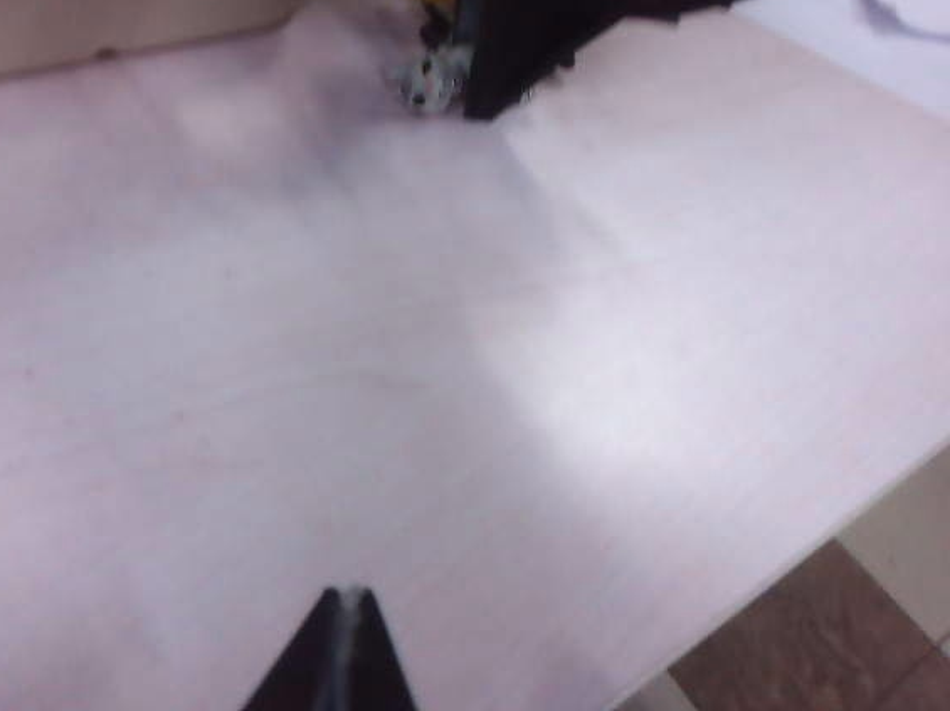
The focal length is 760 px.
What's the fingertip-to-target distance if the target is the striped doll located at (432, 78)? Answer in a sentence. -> That's about 19 centimeters.
